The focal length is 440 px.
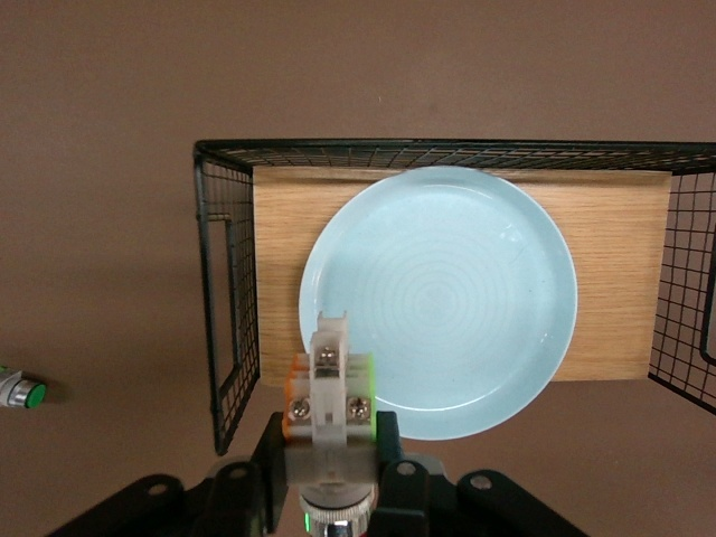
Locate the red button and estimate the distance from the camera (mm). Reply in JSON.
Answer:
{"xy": [328, 386], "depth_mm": 136}

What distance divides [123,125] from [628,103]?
1.668 ft

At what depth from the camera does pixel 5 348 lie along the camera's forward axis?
1.487 ft

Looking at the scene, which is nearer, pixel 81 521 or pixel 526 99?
pixel 81 521

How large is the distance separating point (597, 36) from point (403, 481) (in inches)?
19.10

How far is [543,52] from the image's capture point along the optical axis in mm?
429

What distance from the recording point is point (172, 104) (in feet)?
1.378

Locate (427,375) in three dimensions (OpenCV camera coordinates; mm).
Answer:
(47, 72, 308)

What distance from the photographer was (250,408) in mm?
479

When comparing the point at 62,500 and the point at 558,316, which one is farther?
the point at 62,500

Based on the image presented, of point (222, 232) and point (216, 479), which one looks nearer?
point (216, 479)

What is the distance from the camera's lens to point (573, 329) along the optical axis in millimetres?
287

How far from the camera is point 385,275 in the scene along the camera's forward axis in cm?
29.5

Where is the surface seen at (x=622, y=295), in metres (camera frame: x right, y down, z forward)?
(0.187, 0.016, 0.308)

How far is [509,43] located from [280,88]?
0.231 metres

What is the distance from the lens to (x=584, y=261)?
0.990 feet

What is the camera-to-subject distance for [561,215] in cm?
29.5

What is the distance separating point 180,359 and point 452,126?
1.232 feet
